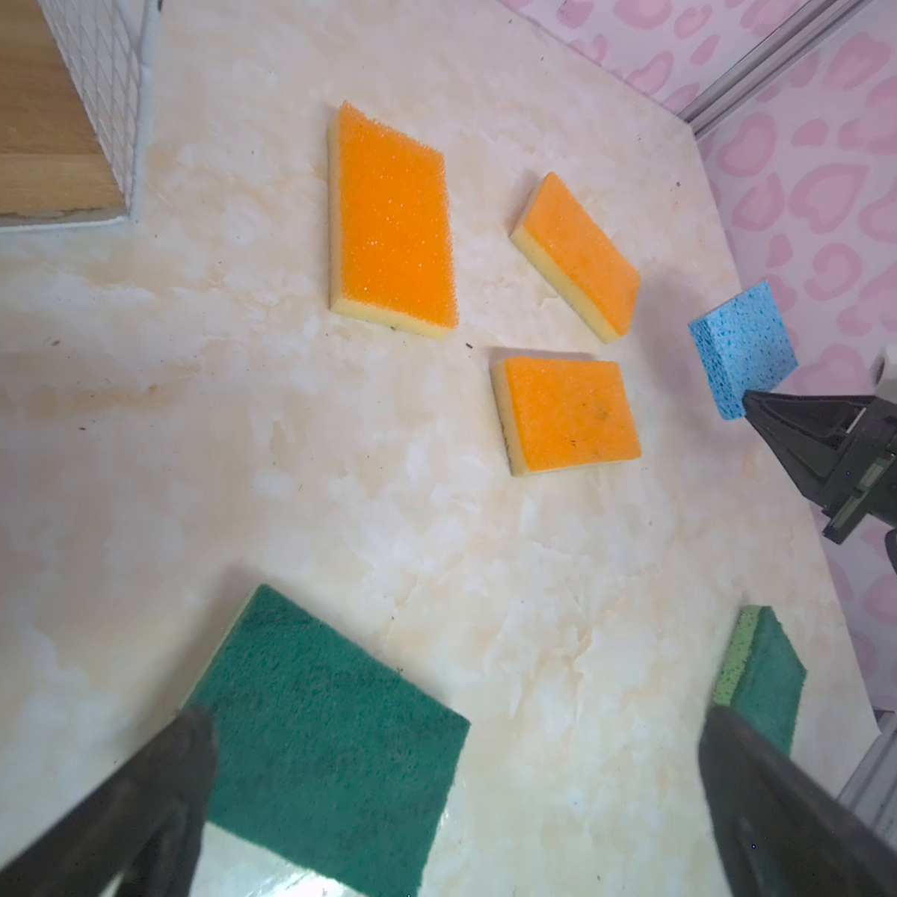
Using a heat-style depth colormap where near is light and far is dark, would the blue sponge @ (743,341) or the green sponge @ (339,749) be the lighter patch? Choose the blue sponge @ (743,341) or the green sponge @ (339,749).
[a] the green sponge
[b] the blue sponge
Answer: [a] the green sponge
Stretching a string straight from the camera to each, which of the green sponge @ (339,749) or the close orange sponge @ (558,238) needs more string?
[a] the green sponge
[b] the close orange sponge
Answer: [b] the close orange sponge
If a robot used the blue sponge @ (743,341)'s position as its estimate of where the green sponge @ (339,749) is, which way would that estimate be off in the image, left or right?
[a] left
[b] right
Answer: [b] right
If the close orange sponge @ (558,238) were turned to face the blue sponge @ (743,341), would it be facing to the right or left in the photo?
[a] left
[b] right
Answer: [b] right
